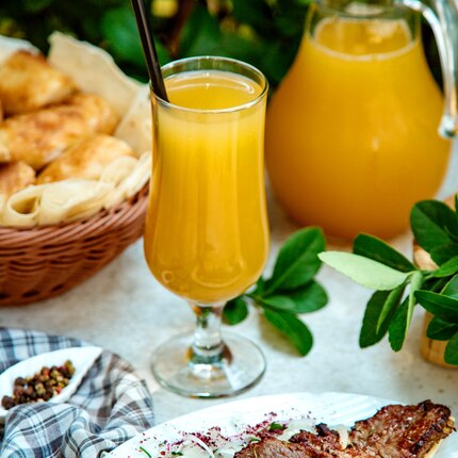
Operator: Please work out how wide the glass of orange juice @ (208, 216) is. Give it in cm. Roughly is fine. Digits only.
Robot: 8
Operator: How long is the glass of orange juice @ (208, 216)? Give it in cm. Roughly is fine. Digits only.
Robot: 22
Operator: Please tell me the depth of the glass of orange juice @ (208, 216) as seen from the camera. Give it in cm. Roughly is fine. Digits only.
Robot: 100
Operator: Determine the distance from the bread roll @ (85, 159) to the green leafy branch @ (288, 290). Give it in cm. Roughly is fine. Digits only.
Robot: 17
